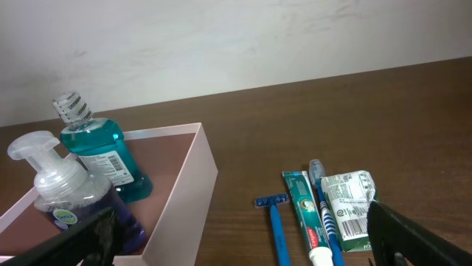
Question: Ranked by vertical place in the image, with rank 1 nearest the top edge, which of the toothpaste tube at x=320, y=254 or the toothbrush at x=317, y=170 has the lower-numbered rank?
1. the toothbrush 2. the toothpaste tube
Answer: 1

Question: If I slice the image with a vertical cut through the gripper, which piece, left or right, would not contain the teal bottle at x=92, y=137?
1. left 2. right
Answer: 2

Question: If a sheet slid horizontally across the camera's lens and covered the teal bottle at x=92, y=137 before the toothbrush at x=317, y=170, which side did it come in from, right or left?
1. left 2. right
Answer: 1

